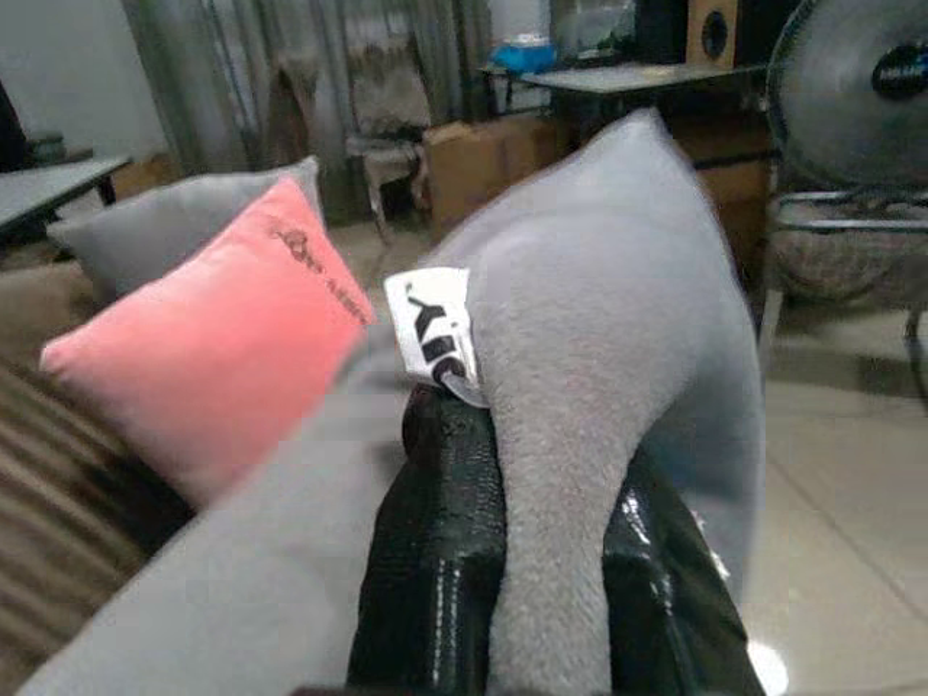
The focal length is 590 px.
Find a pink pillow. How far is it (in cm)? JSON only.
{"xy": [208, 363], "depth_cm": 50.8}
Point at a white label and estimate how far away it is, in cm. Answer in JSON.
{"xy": [427, 297], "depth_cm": 8.5}
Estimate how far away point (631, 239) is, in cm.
9.3
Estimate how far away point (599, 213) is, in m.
0.099
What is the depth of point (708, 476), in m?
0.107
